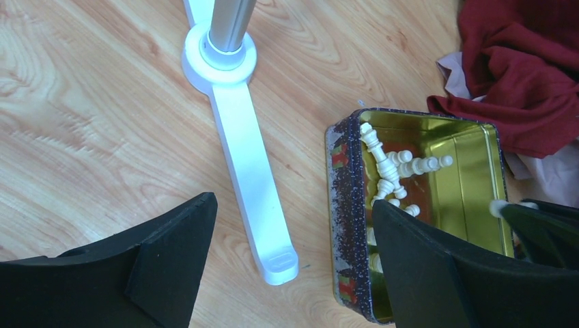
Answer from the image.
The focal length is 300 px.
How far does pixel (355, 31) lie from the point of view of this shot? Measure in meters. -> 0.321 metres.
How far does pixel (260, 221) lie from the point of view of this shot? Measure in meters. -> 0.230 metres.
How far does pixel (239, 247) lie from the point of view of this shot? Measure in meters. -> 0.240 metres.
How far does pixel (475, 14) lie from the point of view of this shot? Measure in meters. -> 0.373 metres.
How far does pixel (306, 171) lie from the point of view of this shot? Measure in meters. -> 0.273 metres.
How far does pixel (290, 147) lie from the point of view of this shot? Measure in meters. -> 0.271 metres.
Guess how far pixel (373, 128) is from the lens. Measure in meters. -> Somewhere near 0.294 metres.
